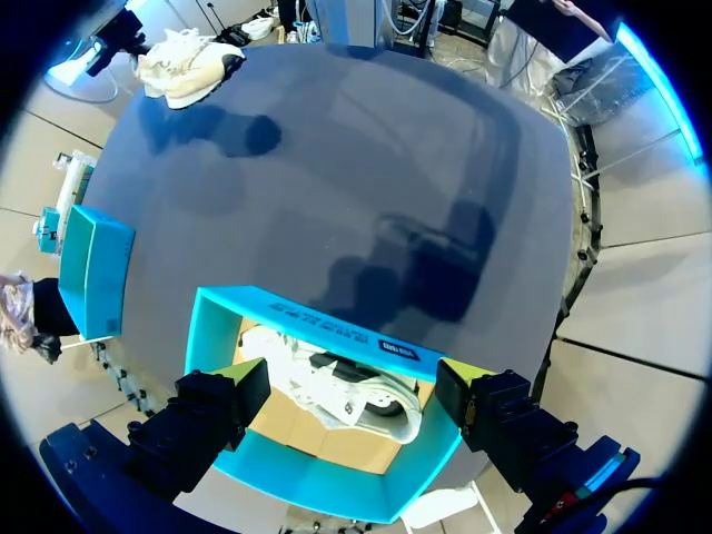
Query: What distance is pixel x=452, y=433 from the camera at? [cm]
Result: About 24.0cm.
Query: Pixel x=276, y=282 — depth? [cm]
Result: About 38.2cm.
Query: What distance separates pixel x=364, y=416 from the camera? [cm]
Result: About 29.3cm.
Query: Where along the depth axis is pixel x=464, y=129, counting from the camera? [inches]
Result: About 14.9in.
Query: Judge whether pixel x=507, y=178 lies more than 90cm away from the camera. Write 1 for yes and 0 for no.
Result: 0
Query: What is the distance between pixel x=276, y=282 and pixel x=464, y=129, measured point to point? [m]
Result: About 0.470m.
